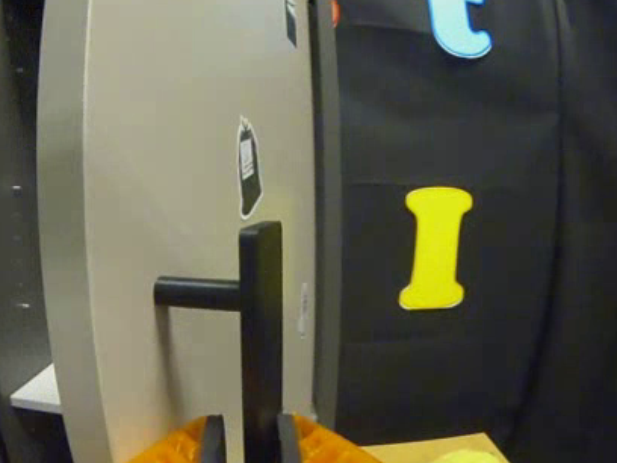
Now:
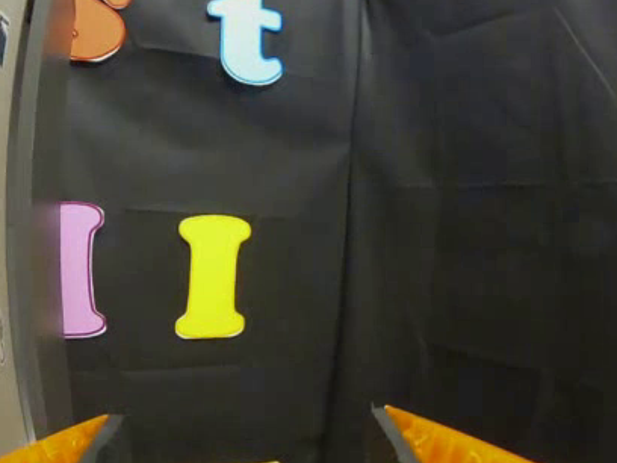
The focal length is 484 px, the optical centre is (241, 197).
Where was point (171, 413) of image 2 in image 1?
[387, 384]
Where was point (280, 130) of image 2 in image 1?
[492, 103]
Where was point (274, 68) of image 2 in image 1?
[484, 41]
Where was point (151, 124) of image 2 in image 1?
[375, 100]
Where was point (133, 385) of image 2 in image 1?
[363, 356]
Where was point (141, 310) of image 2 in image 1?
[367, 283]
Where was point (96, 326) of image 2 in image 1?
hidden
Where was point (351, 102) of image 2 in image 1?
[556, 73]
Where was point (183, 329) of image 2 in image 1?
[407, 300]
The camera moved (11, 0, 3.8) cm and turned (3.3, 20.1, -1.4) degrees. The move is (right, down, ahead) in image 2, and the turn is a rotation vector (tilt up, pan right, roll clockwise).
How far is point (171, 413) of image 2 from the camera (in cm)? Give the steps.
Same point in image 1: (387, 384)
Lens distortion: too large to triangulate
Depth ≈ 91.4 cm
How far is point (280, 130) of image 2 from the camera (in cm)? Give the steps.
Same point in image 1: (492, 103)
Lens distortion: too large to triangulate
Depth ≈ 100.3 cm
